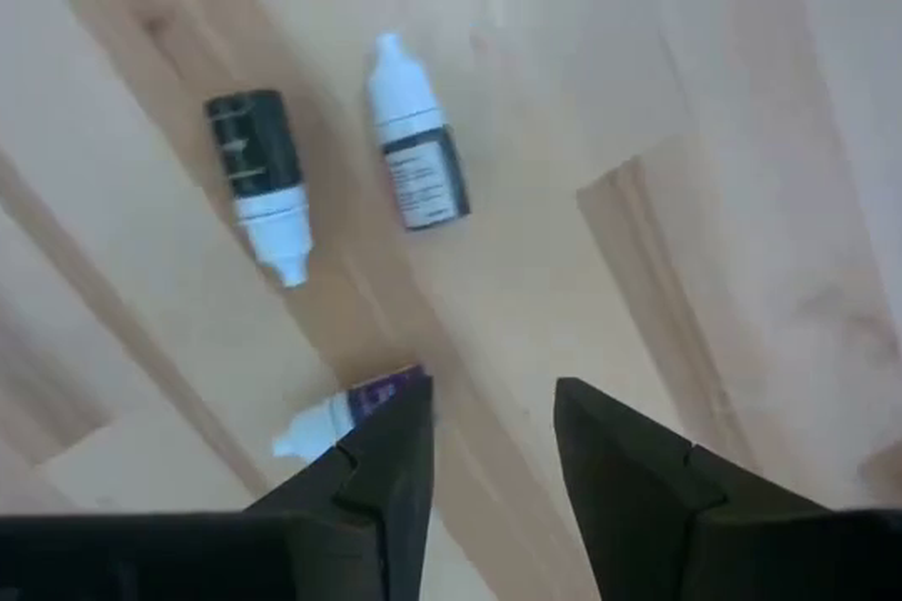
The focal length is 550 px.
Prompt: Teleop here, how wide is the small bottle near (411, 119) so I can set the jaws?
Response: 0.7 inches

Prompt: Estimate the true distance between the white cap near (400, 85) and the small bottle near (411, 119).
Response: 0.3 inches

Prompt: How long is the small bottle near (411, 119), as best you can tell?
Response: 1.9 inches

